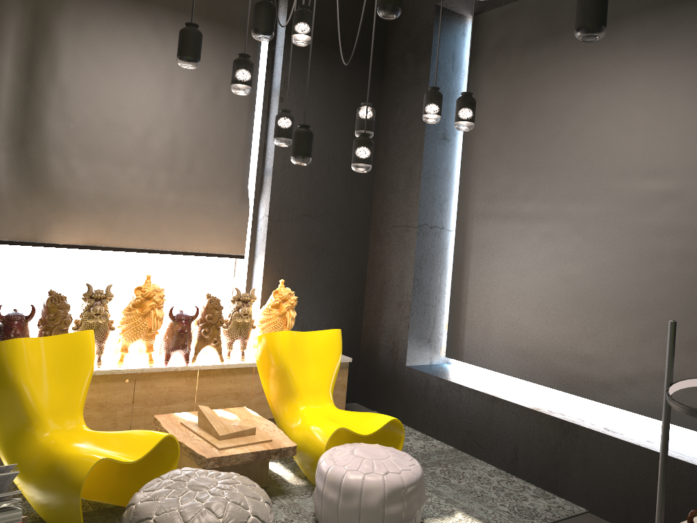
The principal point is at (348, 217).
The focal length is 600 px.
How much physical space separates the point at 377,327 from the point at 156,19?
3.28 meters

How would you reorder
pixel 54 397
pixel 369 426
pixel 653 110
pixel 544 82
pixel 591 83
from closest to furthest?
pixel 54 397, pixel 369 426, pixel 653 110, pixel 591 83, pixel 544 82

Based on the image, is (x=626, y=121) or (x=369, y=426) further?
(x=626, y=121)

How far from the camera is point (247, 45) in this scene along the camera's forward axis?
5.31 metres

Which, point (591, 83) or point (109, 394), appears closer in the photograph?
point (109, 394)

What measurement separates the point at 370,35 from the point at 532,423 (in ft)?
12.2

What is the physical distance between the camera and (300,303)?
17.7 ft

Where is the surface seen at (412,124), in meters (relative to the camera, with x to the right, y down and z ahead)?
(0.58, -0.85, 5.46)

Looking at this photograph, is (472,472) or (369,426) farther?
(472,472)

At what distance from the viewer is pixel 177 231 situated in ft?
16.3

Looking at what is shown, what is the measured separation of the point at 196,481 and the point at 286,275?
8.73 ft

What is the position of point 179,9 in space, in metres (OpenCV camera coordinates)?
(-1.39, -1.72, 4.96)

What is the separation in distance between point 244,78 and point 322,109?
206 cm

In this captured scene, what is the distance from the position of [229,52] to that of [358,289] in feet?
8.06

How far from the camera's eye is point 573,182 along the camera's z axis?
14.8 ft

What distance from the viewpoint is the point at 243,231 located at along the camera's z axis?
17.4 ft

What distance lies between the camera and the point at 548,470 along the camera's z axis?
3976 mm

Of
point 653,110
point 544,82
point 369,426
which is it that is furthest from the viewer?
point 544,82

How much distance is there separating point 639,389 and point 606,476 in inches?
25.2

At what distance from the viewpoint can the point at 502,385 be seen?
4.79 metres

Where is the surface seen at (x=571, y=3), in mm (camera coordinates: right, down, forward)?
(1732, -1663, 4678)

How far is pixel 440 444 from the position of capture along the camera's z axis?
15.5 feet

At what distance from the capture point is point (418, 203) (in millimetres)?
5282
